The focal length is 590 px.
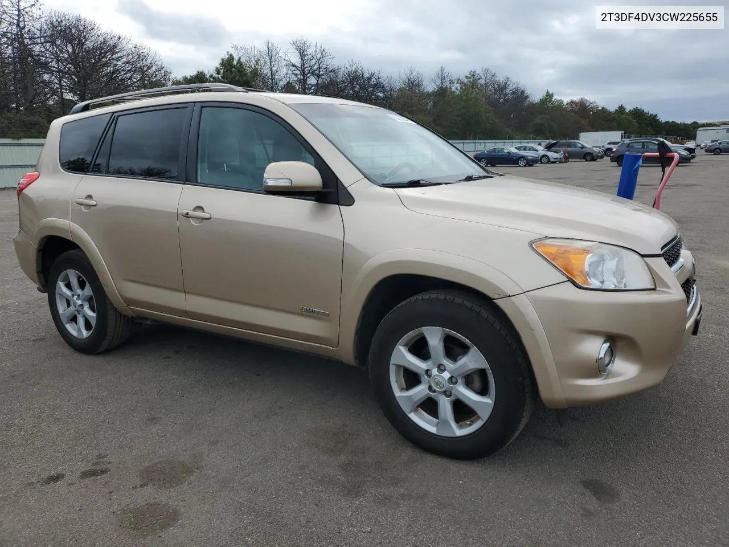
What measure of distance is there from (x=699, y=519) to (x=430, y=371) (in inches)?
48.3

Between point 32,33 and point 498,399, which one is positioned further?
point 32,33

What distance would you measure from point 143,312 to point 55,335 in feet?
4.59

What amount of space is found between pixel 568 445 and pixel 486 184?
58.0 inches

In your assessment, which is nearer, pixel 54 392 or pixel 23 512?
pixel 23 512

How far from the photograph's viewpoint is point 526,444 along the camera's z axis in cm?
300

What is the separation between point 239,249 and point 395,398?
1.19 m

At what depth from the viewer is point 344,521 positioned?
7.95 feet

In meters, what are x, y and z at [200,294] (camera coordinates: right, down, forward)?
(-0.98, 0.12, 3.56)

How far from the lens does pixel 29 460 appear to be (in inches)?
115

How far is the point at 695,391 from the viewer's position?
11.6ft

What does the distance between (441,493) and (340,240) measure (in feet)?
4.18

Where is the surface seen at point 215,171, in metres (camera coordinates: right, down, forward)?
(-0.89, -0.61, 3.55)

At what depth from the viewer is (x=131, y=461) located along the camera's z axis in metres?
2.90

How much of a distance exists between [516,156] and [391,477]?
123 feet

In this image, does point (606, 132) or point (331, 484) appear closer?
point (331, 484)

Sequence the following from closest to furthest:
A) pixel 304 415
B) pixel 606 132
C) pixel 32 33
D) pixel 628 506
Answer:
pixel 628 506
pixel 304 415
pixel 32 33
pixel 606 132

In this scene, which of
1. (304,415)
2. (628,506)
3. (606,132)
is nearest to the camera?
(628,506)

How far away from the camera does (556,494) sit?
8.48 feet

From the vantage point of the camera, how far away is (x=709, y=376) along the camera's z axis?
3.73 meters

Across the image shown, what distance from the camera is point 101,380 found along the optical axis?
3.91 metres

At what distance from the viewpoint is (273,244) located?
3164mm

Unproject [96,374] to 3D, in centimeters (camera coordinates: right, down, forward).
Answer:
(-181, 68, 401)
